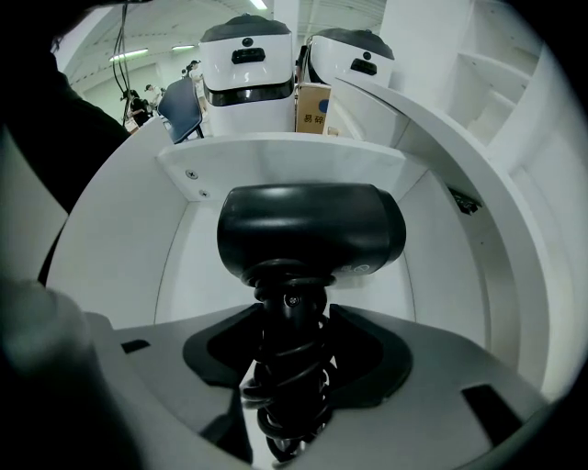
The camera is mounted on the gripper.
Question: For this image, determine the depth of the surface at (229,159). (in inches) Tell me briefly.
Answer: 4.4in from the camera.

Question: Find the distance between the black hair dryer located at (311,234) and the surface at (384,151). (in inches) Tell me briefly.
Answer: Around 4.0in.

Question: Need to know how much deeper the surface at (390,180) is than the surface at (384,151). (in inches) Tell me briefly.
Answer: Close to 0.9in.

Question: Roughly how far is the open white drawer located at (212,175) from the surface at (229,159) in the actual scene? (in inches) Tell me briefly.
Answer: It's about 1.2in.

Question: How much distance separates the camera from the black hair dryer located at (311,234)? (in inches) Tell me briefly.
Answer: Somewhere near 3.6in.

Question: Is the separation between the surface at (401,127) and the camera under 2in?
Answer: nope

